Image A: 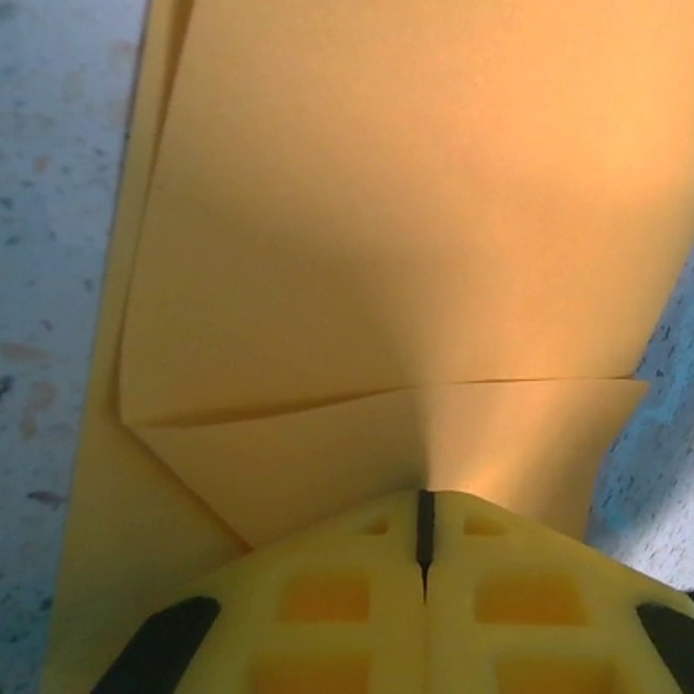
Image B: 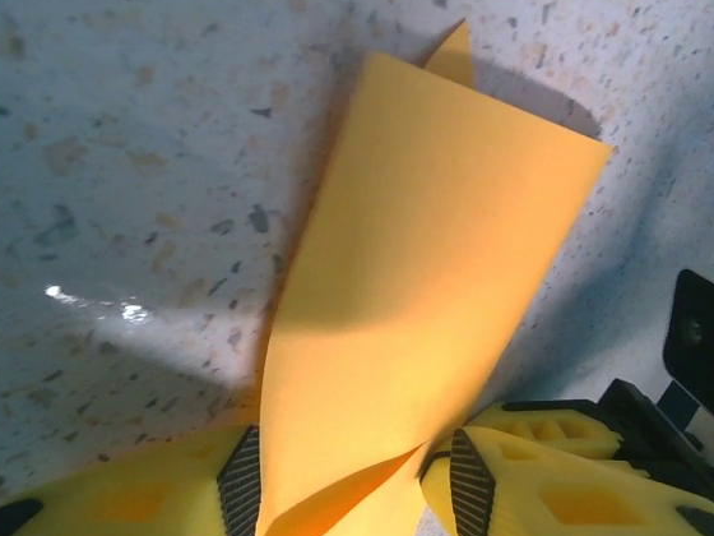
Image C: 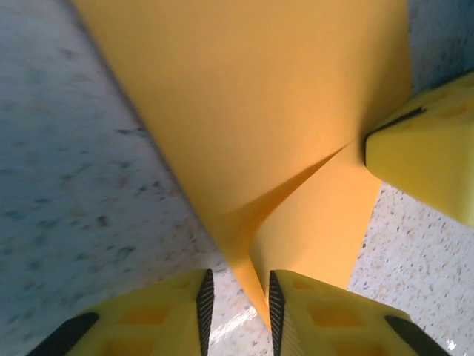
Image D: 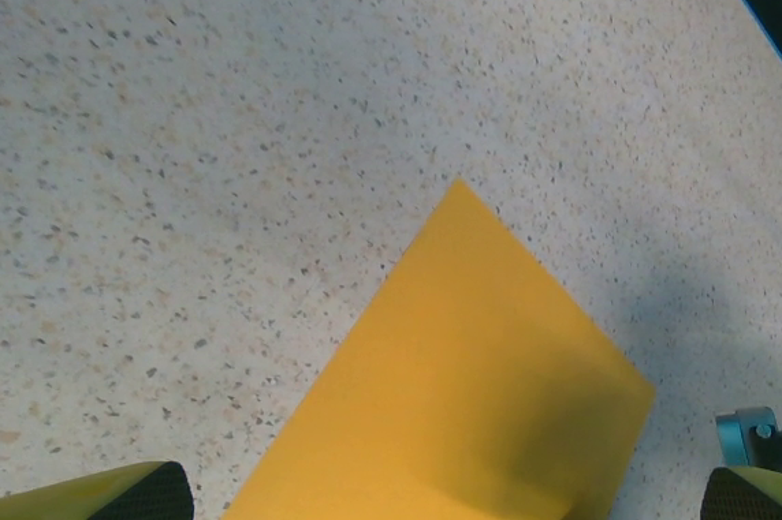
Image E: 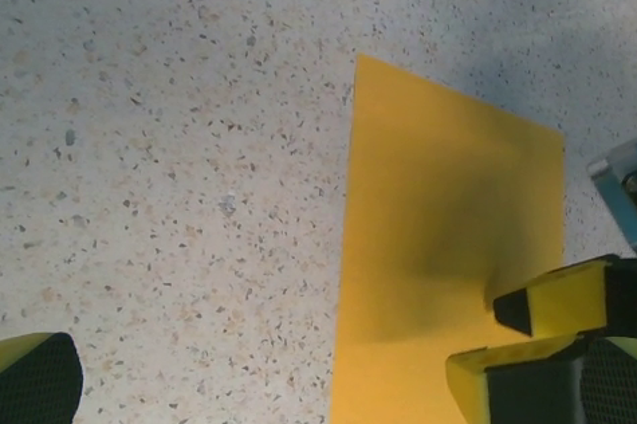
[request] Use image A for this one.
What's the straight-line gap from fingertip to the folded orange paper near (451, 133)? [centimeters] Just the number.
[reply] 5.5
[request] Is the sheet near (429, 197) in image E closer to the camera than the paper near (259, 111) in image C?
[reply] No
